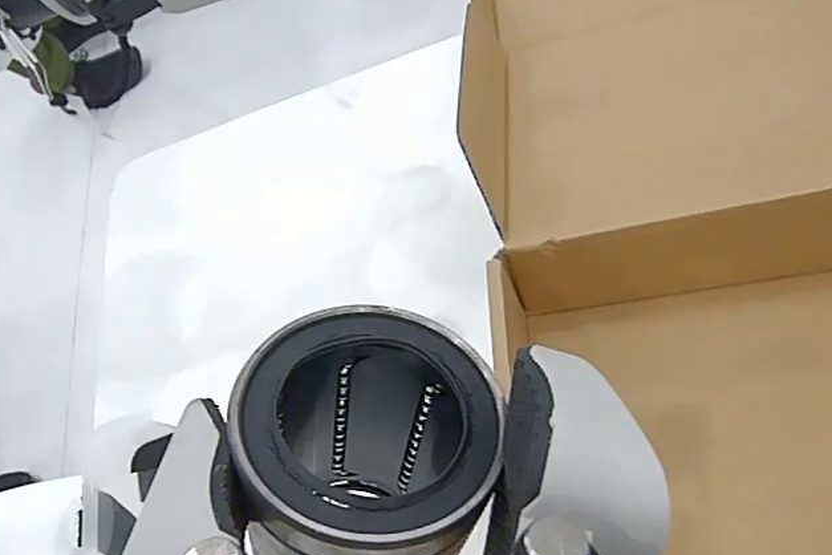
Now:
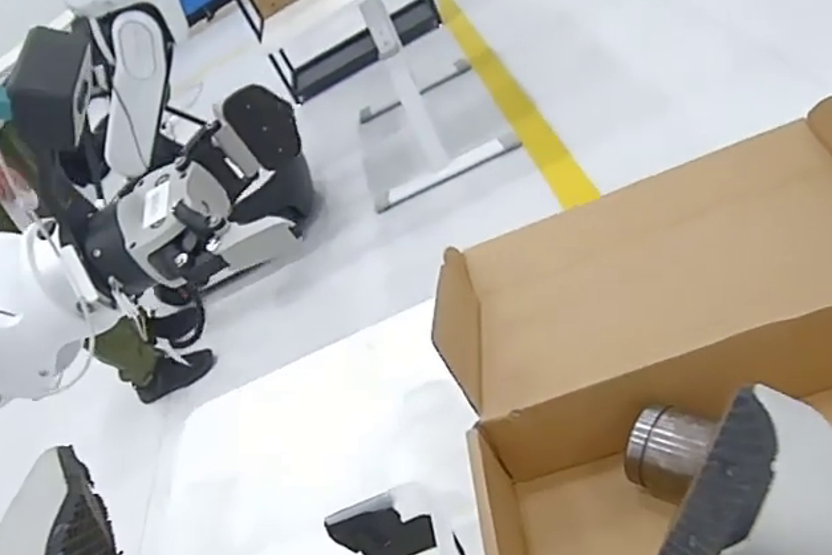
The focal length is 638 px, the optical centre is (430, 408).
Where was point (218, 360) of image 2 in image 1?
[153, 67]
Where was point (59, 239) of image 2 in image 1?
out of view
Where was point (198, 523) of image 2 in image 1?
[145, 311]
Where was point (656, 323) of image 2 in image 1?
[735, 144]
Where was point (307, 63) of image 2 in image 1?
out of view
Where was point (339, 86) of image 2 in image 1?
out of view
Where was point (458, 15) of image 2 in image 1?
out of view
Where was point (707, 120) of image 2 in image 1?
out of view
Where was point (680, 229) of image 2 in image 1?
out of view
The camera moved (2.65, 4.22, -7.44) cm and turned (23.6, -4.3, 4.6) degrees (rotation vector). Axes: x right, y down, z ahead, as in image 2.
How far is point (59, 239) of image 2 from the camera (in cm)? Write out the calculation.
Same point in image 1: out of view, so can't triangulate
Depth by eye ~ 39.1 cm
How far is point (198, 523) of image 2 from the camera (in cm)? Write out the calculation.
Same point in image 1: (145, 311)
Lens distortion: small
With the camera's turn undone = (145, 311) rotated by (-23.6, 4.3, -4.6) degrees = (197, 599)
Parallax in y = 599 - 523 = 76 px
Pixels from centre = 599 - 408 = 191 px
Depth = (focal length * move down - pixels from centre * move ahead) / parallax = (638 * 4.22 - 191 * (-7.44)) / 76 = (2692.36 - (-1421.04)) / 76 = 4113.4 / 76 = 54.1 cm
